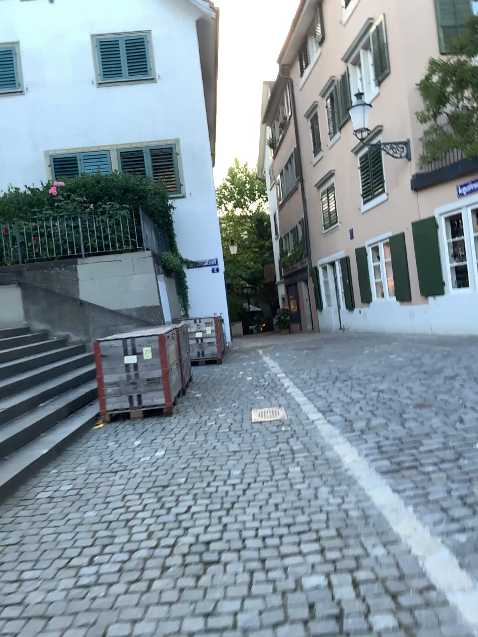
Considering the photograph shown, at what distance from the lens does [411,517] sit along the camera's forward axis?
2879 mm

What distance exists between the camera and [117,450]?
4699mm

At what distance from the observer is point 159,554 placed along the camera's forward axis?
275 centimetres

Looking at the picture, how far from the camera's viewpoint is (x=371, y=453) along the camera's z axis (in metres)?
4.01

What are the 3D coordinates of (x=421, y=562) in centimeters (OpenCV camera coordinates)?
(83, 114, 242)

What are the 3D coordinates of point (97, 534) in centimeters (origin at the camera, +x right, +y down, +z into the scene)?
(-81, 128, 306)

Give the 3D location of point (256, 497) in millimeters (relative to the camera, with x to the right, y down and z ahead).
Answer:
(119, 1194, 3410)

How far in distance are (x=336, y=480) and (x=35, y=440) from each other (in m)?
2.71

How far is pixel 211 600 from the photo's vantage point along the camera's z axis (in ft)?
7.56

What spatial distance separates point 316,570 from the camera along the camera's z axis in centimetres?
247

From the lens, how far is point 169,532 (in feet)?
9.86

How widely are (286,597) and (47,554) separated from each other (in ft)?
4.47

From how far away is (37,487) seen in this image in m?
3.89

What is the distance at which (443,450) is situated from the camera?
3846 mm
